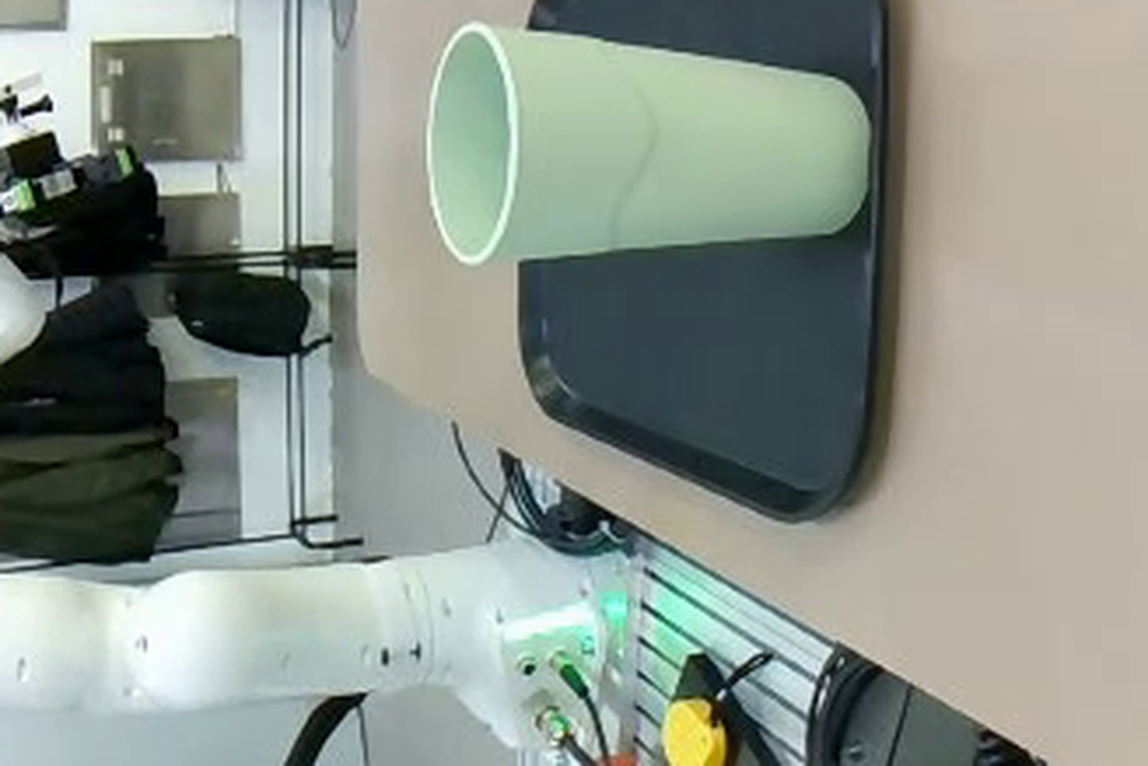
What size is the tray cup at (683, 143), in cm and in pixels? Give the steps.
True size ≈ 17.2 cm
Opposite edges: (428, 143), (869, 143)
Apparent size = 869 - 428 = 441 px
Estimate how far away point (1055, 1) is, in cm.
37.4
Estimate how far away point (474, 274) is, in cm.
88.9
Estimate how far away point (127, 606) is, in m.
0.941
